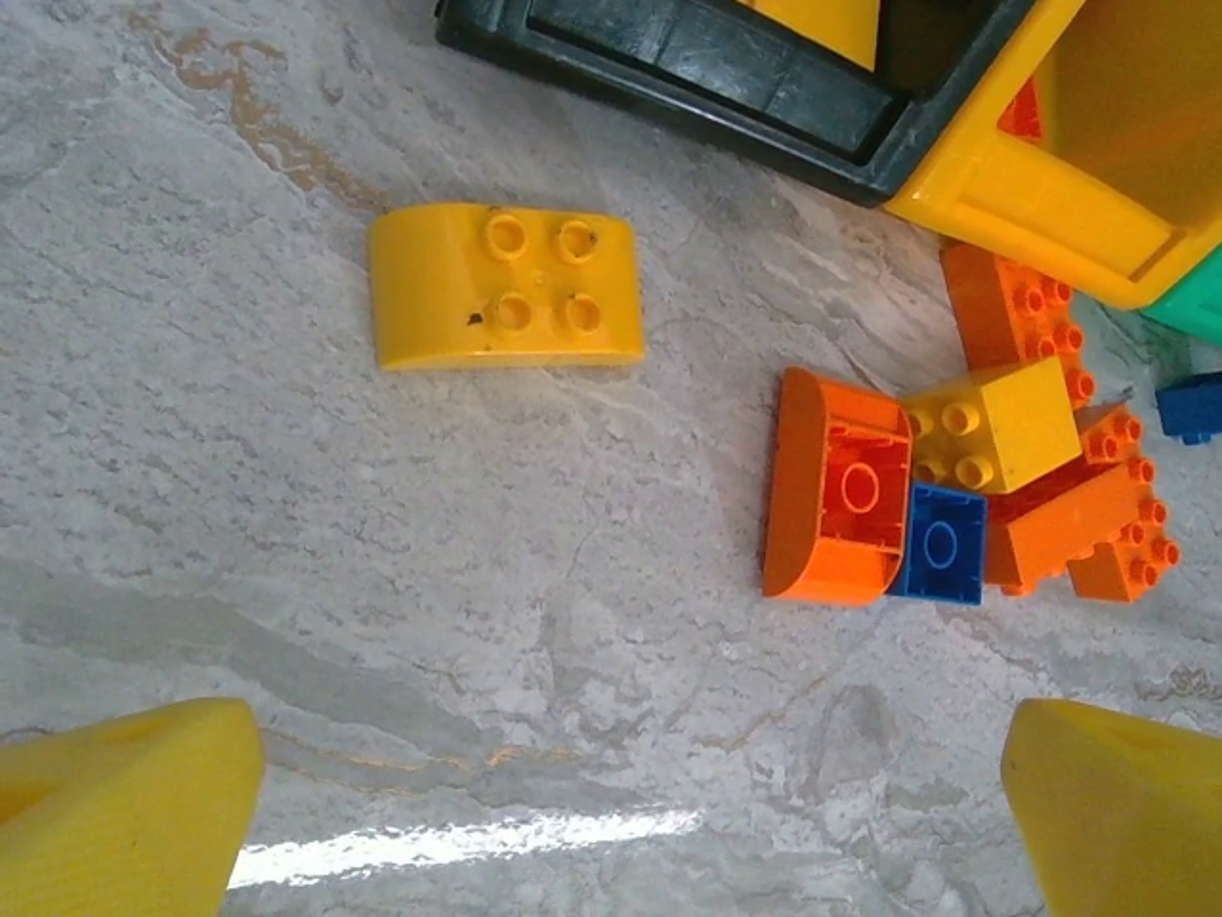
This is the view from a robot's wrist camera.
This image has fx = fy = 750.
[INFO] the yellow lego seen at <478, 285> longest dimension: 6 cm
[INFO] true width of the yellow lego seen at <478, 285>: 3 cm
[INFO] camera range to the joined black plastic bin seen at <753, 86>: 17 cm
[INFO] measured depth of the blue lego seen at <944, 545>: 21 cm
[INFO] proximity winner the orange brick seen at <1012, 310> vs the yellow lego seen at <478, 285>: the yellow lego
